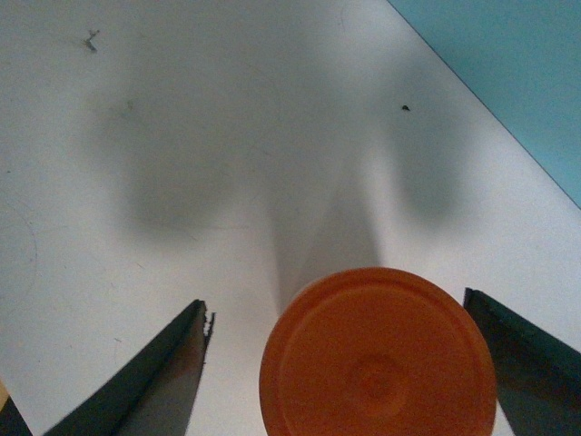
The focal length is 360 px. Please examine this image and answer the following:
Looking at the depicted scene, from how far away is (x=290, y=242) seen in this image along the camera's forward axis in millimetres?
148

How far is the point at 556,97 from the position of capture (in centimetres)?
12.2

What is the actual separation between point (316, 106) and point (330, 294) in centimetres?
10.7

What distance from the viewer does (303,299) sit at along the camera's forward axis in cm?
7.0

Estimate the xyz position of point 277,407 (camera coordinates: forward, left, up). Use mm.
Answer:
(69, 3, -35)

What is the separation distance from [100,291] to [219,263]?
2.02 inches

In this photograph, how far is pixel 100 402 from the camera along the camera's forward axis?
6.4 centimetres

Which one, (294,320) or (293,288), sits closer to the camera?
(294,320)

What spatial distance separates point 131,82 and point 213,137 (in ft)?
0.16

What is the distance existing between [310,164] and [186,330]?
8.8cm

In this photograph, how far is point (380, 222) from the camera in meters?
0.15

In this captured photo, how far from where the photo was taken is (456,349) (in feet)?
0.23

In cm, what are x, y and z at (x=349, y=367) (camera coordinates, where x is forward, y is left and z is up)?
(6.9, -1.1, -2.8)

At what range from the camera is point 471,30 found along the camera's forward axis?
5.15 inches

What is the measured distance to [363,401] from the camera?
0.07m

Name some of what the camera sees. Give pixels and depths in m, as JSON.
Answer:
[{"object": "orange cylinder", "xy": [377, 364], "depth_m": 0.069}, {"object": "white table", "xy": [182, 136], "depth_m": 0.157}]
